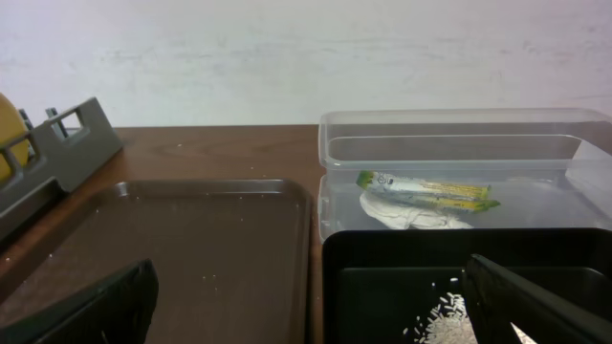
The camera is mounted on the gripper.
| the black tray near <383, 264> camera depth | 12 inches |
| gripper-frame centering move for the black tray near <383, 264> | Right: 3 inches / down: 5 inches |
